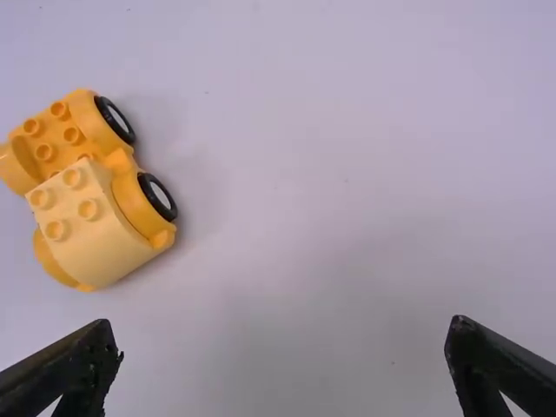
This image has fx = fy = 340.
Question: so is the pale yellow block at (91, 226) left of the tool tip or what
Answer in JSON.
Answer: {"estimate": true}

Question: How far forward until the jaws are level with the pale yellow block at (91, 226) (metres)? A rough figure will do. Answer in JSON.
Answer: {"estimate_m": 0.05}

